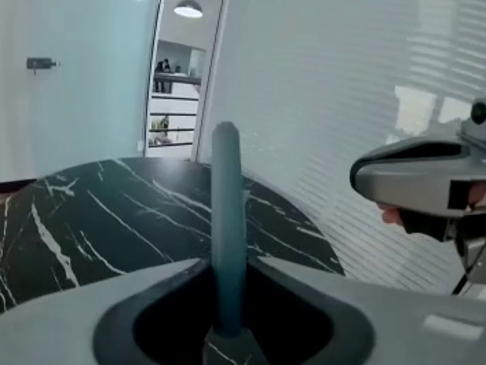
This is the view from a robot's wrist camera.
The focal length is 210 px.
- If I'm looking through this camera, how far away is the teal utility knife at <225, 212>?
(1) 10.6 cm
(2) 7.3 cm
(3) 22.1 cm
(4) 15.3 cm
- 1
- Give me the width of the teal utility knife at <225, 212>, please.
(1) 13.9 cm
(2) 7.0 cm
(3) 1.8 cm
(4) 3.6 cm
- 3
